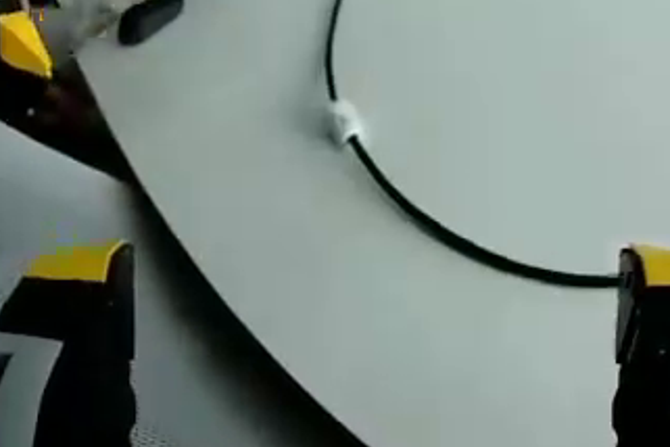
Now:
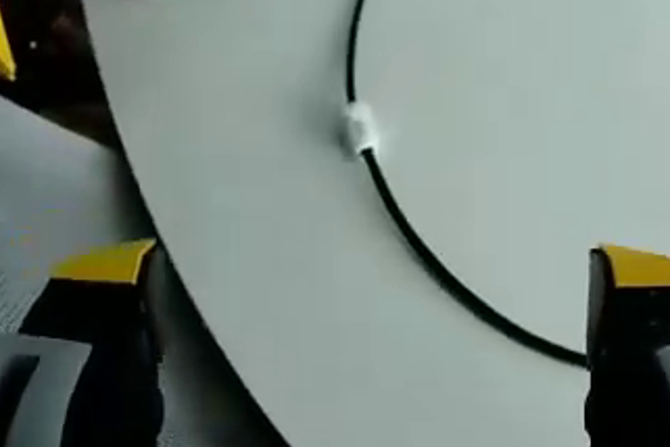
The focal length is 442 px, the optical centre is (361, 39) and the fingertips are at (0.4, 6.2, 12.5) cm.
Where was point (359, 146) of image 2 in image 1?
[345, 135]
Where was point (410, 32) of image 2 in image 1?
[379, 40]
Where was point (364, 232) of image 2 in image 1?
[359, 207]
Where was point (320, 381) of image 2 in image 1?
[341, 346]
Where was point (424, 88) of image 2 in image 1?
[398, 82]
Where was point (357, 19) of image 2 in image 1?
[332, 35]
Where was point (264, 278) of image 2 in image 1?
[276, 261]
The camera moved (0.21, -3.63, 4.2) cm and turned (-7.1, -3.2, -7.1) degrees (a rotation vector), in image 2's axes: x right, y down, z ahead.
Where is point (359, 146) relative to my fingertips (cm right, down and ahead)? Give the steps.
Same point in image 1: (345, 135)
Lens distortion: small
With the camera's turn undone = (345, 135) rotated by (7.1, 3.2, 7.1) degrees = (362, 78)
Parallax in y = 78 - 146 = -68 px
Pixels from centre = 78 - 39 = 39 px
Depth = (focal length * move down - pixels from centre * move ahead) / parallax = (442 * (-3.63) - 39 * 4.2) / (-68) = (-1604.46 - 163.8) / (-68) = -1768.26 / (-68) = 26.0 cm
Right of the camera = (x - centre x) * depth / focal length = (359 - 361) * 26.0 / 442 = -0.1 cm
Down from the camera = (y - centre y) * depth / focal length = (146 - 39) * 26.0 / 442 = 6.3 cm
From the fingertips = (right, down, depth) - fingertips = (-0.1, 6.3, 26.0) - (0.4, 6.2, 12.5) = (-0.5, 0.1, 13.5) cm
Between the fingers? no
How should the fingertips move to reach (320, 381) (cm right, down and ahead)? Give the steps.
Same point in image 1: (341, 346)
Lens distortion: too large to triangulate
Depth by eye: about 16.4 cm
Right of the camera: about -2.0 cm
Down from the camera: about 16.3 cm
From the fingertips = (right, down, depth) - fingertips = (-2.0, 16.3, 16.4) - (0.4, 6.2, 12.5) = (-2.4, 10.1, 3.9) cm
Between the fingers? no
